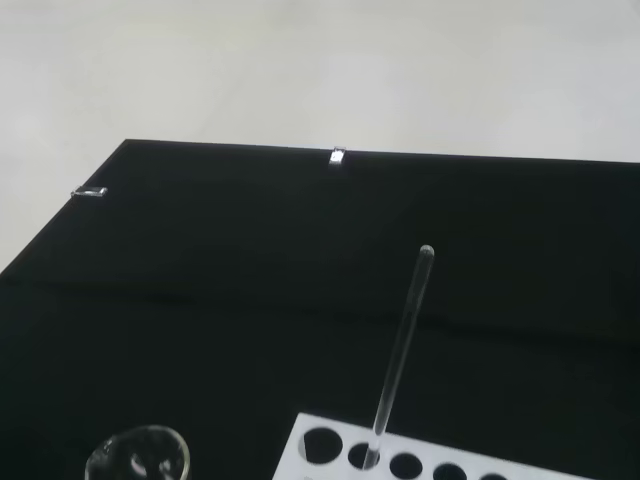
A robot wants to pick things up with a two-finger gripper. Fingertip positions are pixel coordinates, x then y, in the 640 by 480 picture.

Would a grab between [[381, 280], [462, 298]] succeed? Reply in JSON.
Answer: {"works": true}

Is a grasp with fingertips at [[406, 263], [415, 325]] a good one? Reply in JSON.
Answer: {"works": true}

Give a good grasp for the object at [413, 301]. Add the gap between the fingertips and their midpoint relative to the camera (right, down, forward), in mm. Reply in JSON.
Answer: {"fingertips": [[382, 295], [453, 307]], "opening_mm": 39, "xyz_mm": [52, 33, 335]}

